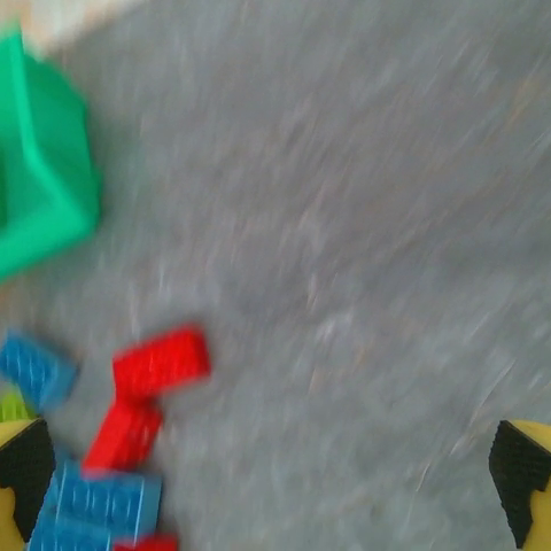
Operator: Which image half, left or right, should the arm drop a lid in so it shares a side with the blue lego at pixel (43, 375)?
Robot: Left
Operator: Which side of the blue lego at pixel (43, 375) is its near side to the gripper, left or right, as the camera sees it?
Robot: Right
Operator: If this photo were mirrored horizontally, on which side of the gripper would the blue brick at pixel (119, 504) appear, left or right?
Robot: Right
